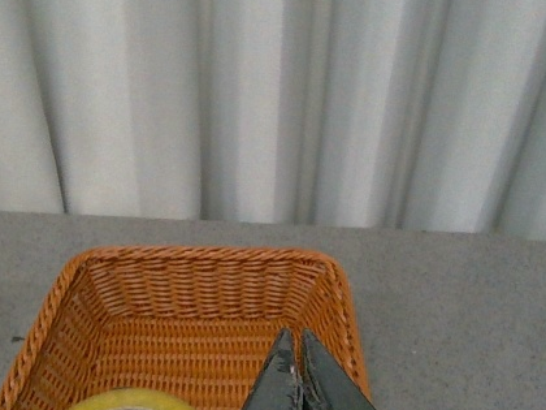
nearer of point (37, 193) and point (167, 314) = point (167, 314)
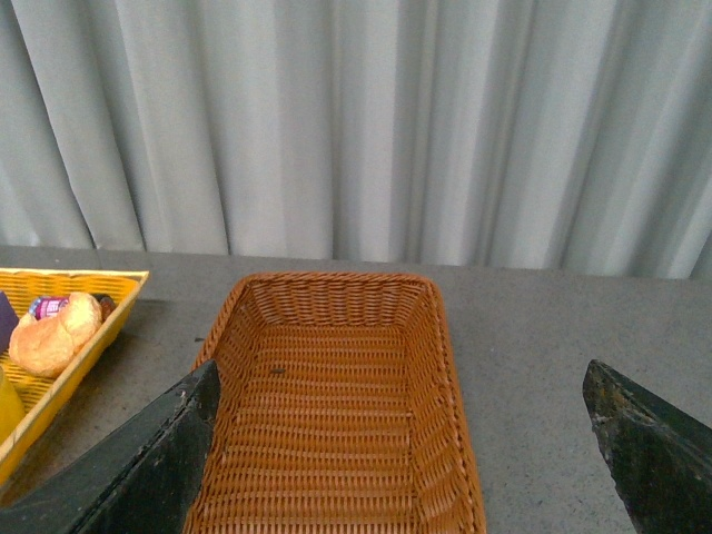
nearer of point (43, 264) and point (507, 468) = point (507, 468)
